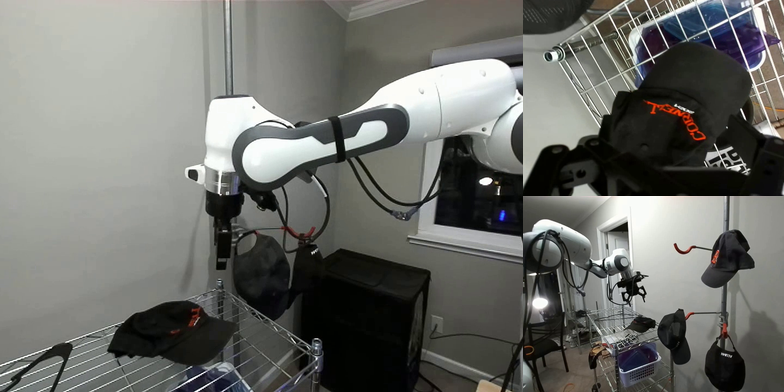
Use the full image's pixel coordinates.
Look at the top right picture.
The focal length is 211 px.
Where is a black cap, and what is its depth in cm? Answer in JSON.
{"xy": [677, 99], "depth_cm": 29.9}
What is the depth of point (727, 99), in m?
0.29
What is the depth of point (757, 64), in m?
0.47
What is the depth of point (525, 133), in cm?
62.1
